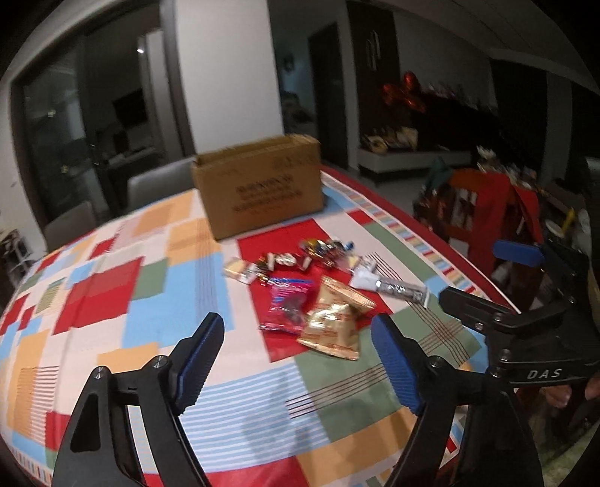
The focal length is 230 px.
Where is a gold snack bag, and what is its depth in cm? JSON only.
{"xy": [330, 332], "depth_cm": 22.4}
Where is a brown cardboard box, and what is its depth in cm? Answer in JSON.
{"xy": [267, 181], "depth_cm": 39.4}
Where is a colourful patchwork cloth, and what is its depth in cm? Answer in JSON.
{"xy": [282, 413], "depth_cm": 18.0}
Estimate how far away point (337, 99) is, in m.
2.464
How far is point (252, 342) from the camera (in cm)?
25.0
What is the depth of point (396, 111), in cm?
218.3
